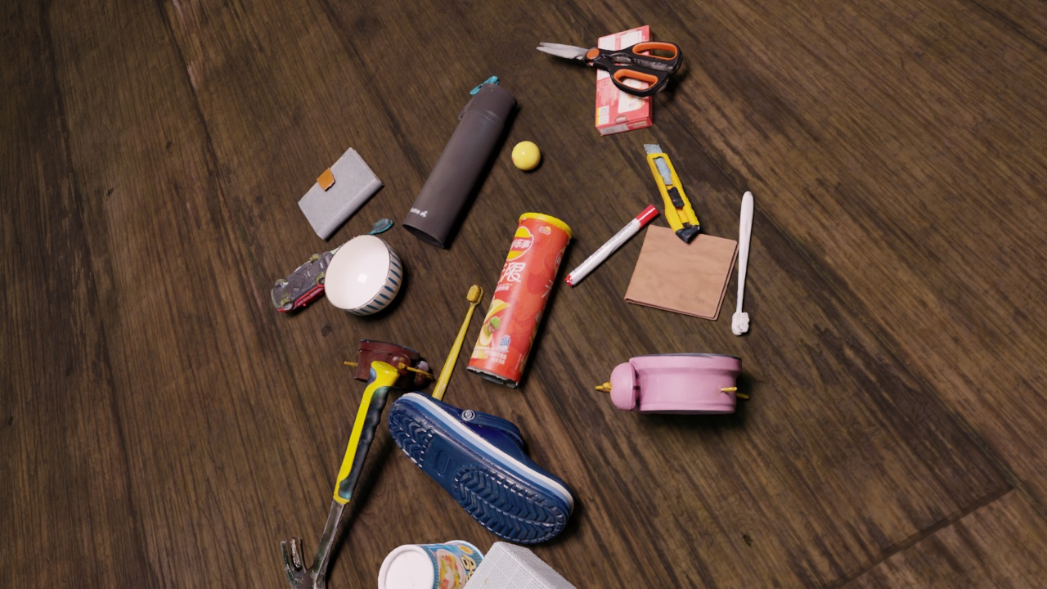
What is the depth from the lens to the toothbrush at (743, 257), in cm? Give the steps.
Edge pixels: (745, 192), (739, 336)
True span parallel to the image plane: about 16.7 cm
Apparent span = sqrt((745 - 739)^2 + (336 - 192)^2) = 144 px
Focal length: about 750 px
Depth = focal length * true span / apparent span = 750 * 16.7 / 144 = 87.0 cm
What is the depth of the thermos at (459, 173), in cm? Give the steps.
Edge pixels: (502, 86), (421, 239)
True span parallel to the image plane: about 25.2 cm
Apparent span = sqrt((502 - 421)^2 + (239 - 86)^2) = 173 px
Depth = focal length * true span / apparent span = 750 * 25.2 / 173 = 109.2 cm
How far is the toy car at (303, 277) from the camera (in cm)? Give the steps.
Edge pixels: (271, 296), (335, 251)
True span parallel to the image plane: about 12.0 cm
Apparent span = sqrt((335 - 271)^2 + (296 - 251)^2) = 78 px
Depth = focal length * true span / apparent span = 750 * 12.0 / 78 = 115.4 cm
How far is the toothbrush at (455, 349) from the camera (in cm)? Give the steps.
Edge pixels: (479, 285), (434, 398)
True span parallel to the image plane: about 16.1 cm
Apparent span = sqrt((479 - 434)^2 + (398 - 285)^2) = 122 px
Depth = focal length * true span / apparent span = 750 * 16.1 / 122 = 99.0 cm
